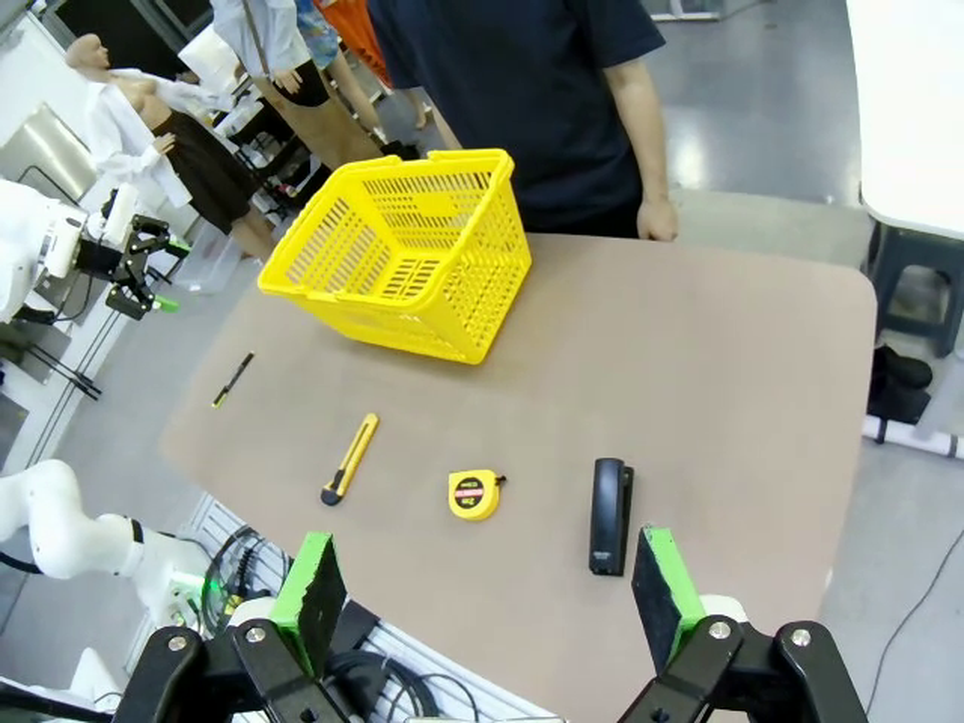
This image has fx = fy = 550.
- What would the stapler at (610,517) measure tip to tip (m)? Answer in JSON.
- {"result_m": 0.118}
